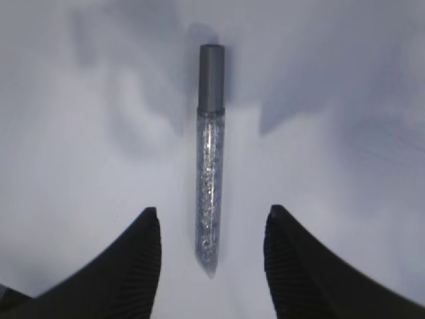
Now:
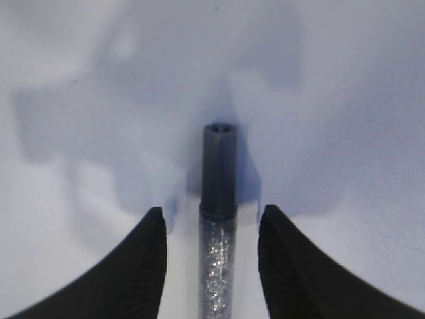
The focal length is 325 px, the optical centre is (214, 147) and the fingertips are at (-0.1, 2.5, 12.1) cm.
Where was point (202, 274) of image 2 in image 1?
[198, 161]
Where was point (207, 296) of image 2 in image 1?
[202, 178]
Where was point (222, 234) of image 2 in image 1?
[214, 128]
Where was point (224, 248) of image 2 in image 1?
[215, 138]
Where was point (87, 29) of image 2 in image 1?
out of view
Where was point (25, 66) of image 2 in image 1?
out of view
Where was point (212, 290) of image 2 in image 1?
[206, 174]
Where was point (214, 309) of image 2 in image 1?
[207, 189]
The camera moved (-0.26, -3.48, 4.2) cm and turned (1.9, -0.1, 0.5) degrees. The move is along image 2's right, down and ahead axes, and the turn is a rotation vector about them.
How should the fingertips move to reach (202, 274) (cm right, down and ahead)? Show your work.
Match in image 1: (198, 161)
Lens distortion: small
Without the rotation = (198, 161) rotated by (-1.9, 0.1, -0.5) degrees = (199, 172)
Parallax in y = 172 - 274 = -102 px
Pixels from centre = 172 - 147 = 25 px
Depth = (focal length * move down - pixels from centre * move ahead) / parallax = (325 * (-3.48) - 25 * 4.2) / (-102) = (-1131 - 105) / (-102) = -1236 / (-102) = 12.1 cm
Right of the camera = (x - centre x) * depth / focal length = (202 - 214) * 12.1 / 325 = -0.4 cm
Down from the camera = (y - centre y) * depth / focal length = (274 - 147) * 12.1 / 325 = 4.7 cm
From the fingertips = (right, down, depth) - fingertips = (-0.4, 4.7, 12.1) - (-0.1, 2.5, 12.1) = (-0.3, 2.2, 0.0) cm
Between the fingers? no
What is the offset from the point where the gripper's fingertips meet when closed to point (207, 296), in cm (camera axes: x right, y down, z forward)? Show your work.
Match in image 1: (202, 178)
Lens distortion: small
Without the rotation = (202, 178) rotated by (-1.9, 0.1, -0.5) degrees = (203, 189)
Parallax in y = 189 - 296 = -107 px
Pixels from centre = 189 - 147 = 42 px
Depth = (focal length * move down - pixels from centre * move ahead) / parallax = (325 * (-3.48) - 42 * 4.2) / (-107) = (-1131 - 176.4) / (-107) = -1307.4 / (-107) = 12.2 cm
Right of the camera = (x - centre x) * depth / focal length = (207 - 214) * 12.2 / 325 = -0.3 cm
Down from the camera = (y - centre y) * depth / focal length = (296 - 147) * 12.2 / 325 = 5.6 cm
From the fingertips = (right, down, depth) - fingertips = (-0.3, 5.6, 12.2) - (-0.1, 2.5, 12.1) = (-0.2, 3.1, 0.1) cm
Between the fingers? no
